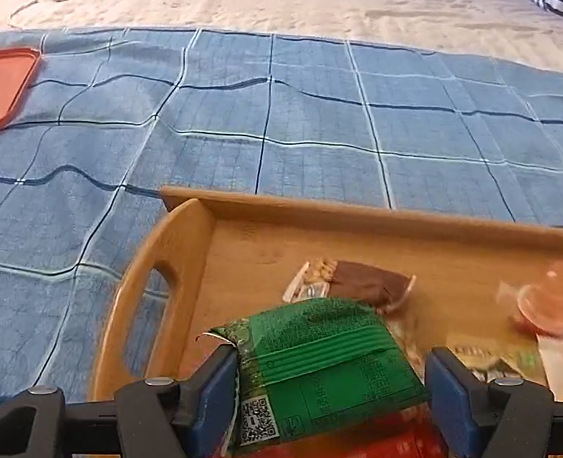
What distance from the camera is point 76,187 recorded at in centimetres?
39.3

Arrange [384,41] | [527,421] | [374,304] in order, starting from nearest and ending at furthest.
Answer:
[527,421] → [374,304] → [384,41]

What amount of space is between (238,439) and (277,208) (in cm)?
24.4

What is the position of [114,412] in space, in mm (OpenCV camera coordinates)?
(-32, 34, 94)

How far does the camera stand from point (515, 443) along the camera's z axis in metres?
0.073

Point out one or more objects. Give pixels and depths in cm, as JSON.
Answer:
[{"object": "green snack packet", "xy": [319, 363], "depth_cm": 14.3}, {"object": "wooden tray", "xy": [169, 248], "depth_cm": 31.7}, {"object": "pink jelly cup", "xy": [551, 294], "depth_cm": 30.0}, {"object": "brown bar", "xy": [361, 281], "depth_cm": 31.1}]

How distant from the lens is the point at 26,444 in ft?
0.275

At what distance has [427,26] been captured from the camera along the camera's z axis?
855 mm

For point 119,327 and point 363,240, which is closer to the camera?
point 119,327

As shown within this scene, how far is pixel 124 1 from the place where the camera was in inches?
33.87

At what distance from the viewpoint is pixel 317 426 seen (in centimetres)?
13.4

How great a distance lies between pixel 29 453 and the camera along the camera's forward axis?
0.238 feet

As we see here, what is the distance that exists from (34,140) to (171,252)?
240 millimetres

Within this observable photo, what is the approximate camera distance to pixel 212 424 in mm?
105

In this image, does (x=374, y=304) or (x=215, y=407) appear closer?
(x=215, y=407)

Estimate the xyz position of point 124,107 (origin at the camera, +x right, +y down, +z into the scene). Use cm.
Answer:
(-15.6, -11.9, 50.6)

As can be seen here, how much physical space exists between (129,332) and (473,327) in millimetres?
200

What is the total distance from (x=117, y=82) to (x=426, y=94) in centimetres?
35.4
